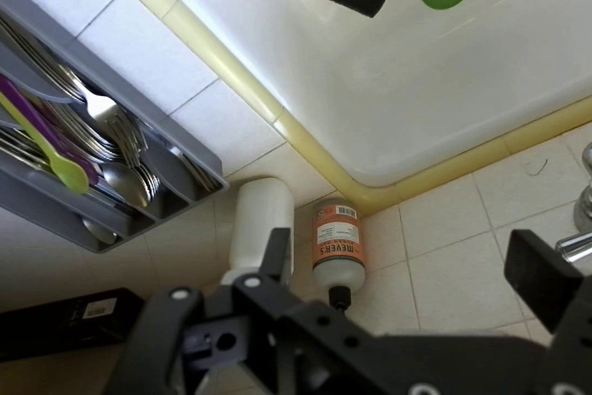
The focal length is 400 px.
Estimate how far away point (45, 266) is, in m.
0.671
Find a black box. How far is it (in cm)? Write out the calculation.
Position in the image: (85, 321)
Edge pixels: (50, 302), (58, 351)
Span in the image = √((58 − 50)² + (351 − 302)²) = 50 px
Actual span ≈ 9.4 cm
Distance from the camera = focal length × actual span / span in the image = 400 × 9.4 / 50 = 75.2 cm
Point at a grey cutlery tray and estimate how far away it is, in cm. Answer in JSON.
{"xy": [22, 188], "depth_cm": 50.7}
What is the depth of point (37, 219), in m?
0.516
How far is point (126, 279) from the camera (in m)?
0.711
